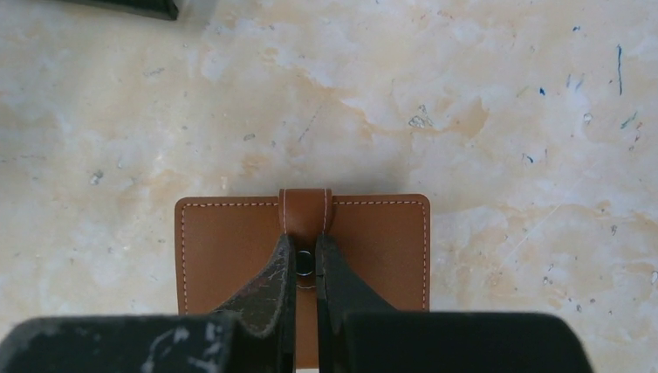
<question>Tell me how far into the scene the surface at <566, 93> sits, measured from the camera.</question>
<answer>18.9 cm.</answer>
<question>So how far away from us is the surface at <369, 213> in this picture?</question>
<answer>15.3 cm.</answer>
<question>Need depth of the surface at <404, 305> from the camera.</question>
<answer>15.5 cm.</answer>
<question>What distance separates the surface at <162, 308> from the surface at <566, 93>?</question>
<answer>23.5 cm.</answer>
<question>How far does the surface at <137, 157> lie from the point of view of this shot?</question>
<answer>19.7 cm.</answer>
